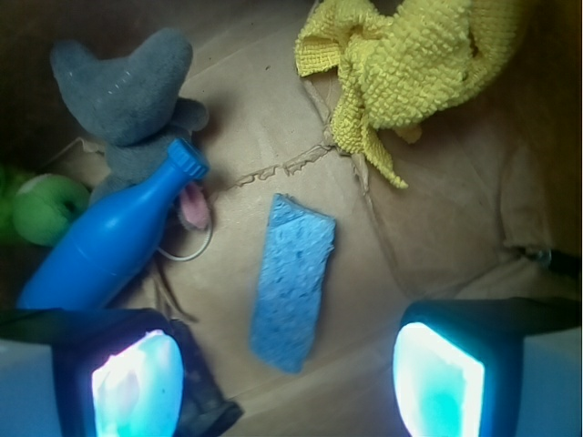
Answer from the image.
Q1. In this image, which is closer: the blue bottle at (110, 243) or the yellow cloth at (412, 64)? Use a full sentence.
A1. Weighing the blue bottle at (110, 243) against the yellow cloth at (412, 64) for camera distance, the nearer is the yellow cloth.

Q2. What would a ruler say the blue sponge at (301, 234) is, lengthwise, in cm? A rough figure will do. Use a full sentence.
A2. Lengthwise, the blue sponge at (301, 234) comes in at around 6 cm.

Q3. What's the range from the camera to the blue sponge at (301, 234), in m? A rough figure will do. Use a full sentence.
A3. From the lens, the blue sponge at (301, 234) is about 0.12 m away.

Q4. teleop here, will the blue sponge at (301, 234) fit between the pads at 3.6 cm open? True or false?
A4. True

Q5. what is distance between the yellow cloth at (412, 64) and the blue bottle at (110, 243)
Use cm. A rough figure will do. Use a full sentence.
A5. The yellow cloth at (412, 64) and the blue bottle at (110, 243) sit about 12 cm from each other.

